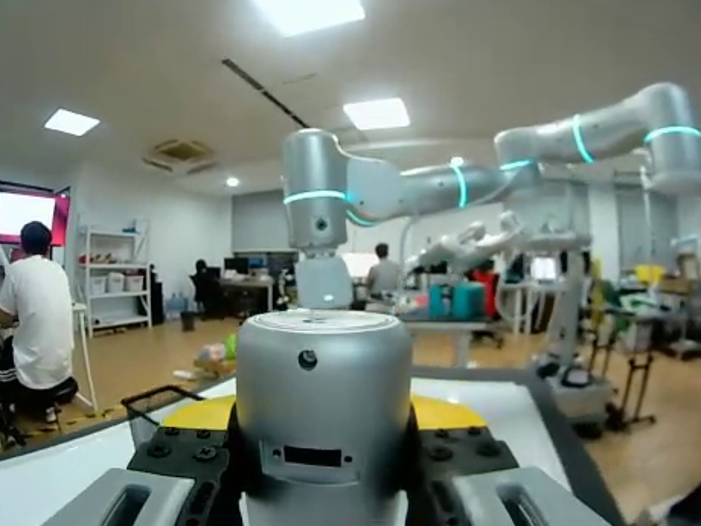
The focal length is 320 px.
Query: Depth to the point at (486,171), please.
Result: 2.1 ft
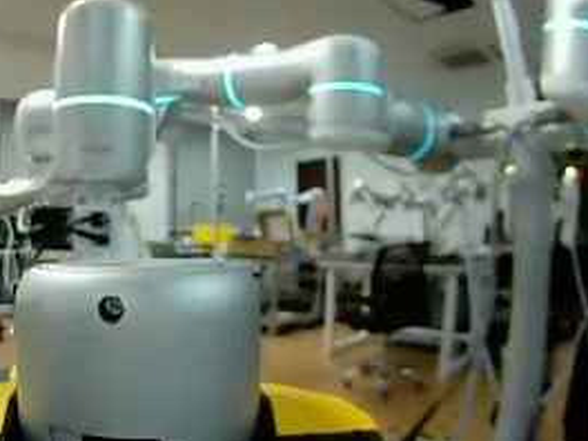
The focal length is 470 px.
Query: Depth to the point at (526,7), please.
Result: 10.5 ft
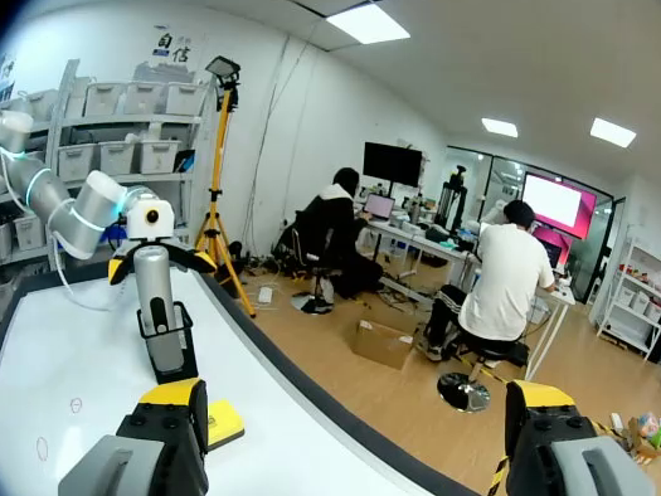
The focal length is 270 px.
Query: Depth to the point at (438,173), please.
Result: 17.3 ft
